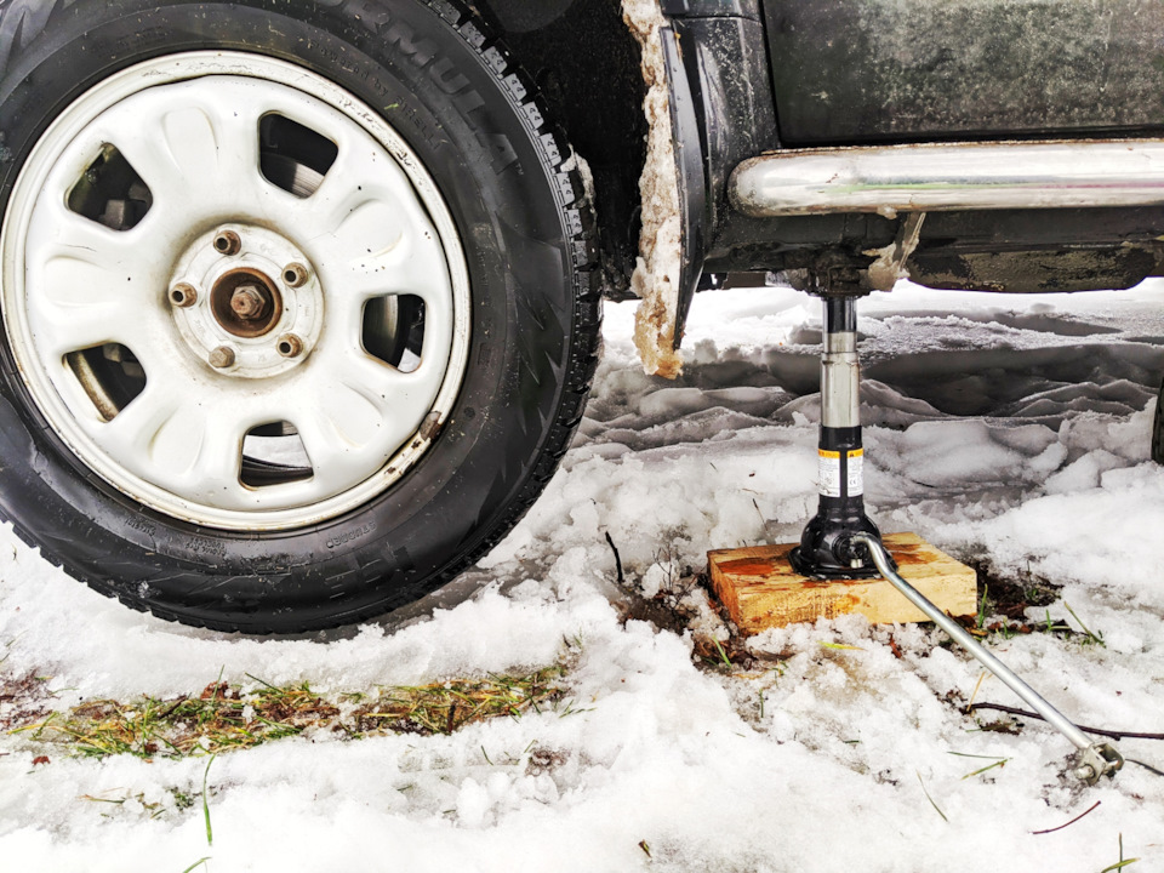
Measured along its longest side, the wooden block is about 25.9 centimeters.
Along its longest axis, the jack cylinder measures 28.1 centimeters.
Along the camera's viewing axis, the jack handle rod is 82.5 centimeters out.
